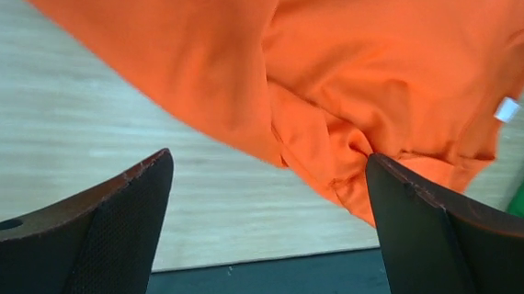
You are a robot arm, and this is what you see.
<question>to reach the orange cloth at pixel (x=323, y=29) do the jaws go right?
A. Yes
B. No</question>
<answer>A</answer>
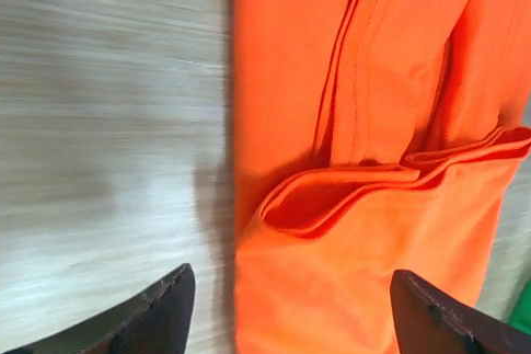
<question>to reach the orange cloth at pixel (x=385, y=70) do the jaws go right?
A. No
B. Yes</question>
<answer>B</answer>
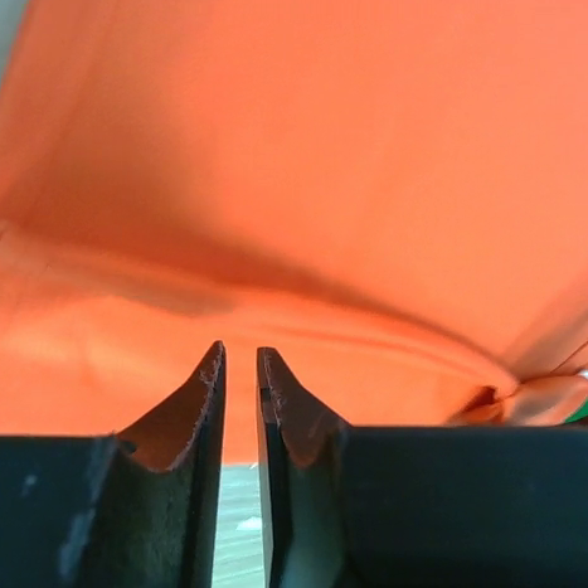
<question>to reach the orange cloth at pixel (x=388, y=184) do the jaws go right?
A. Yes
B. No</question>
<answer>A</answer>
